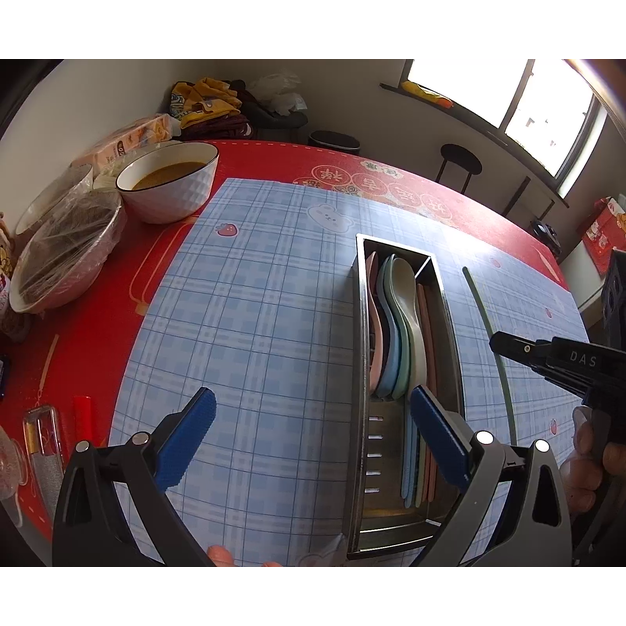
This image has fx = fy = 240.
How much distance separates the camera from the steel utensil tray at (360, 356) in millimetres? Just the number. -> 174
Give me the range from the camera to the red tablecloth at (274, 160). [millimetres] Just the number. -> 384
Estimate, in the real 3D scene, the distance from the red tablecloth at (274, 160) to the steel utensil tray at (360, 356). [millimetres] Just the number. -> 403
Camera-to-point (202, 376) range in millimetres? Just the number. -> 183
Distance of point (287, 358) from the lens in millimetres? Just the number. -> 204
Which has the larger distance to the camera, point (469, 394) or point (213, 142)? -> point (213, 142)
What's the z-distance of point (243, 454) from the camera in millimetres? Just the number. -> 159
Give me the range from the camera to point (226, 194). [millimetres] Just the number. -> 310
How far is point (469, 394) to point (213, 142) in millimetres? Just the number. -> 669
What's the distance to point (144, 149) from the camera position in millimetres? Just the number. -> 323
